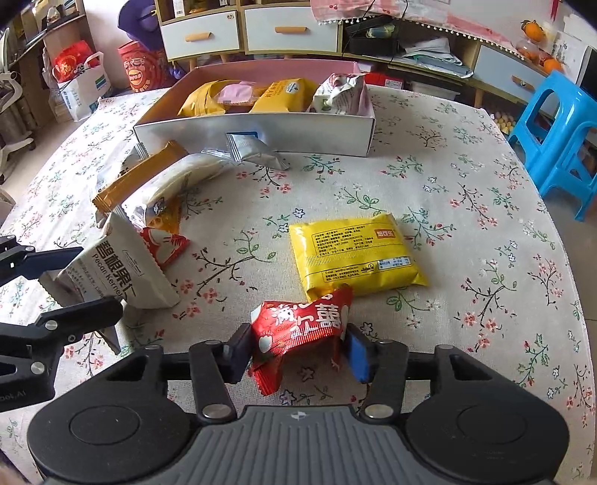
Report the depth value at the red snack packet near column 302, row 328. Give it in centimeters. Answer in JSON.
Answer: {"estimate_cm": 12.3}
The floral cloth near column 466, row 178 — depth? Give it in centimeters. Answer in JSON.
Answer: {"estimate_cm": 25.0}
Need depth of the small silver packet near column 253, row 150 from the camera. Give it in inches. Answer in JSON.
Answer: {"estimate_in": 8.7}
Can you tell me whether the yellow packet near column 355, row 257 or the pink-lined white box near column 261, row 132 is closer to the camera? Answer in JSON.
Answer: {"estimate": "yellow packet"}
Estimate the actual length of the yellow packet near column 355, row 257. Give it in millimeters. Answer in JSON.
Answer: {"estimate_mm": 78}
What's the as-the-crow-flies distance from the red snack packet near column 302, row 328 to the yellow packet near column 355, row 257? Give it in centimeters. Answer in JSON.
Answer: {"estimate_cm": 6.8}
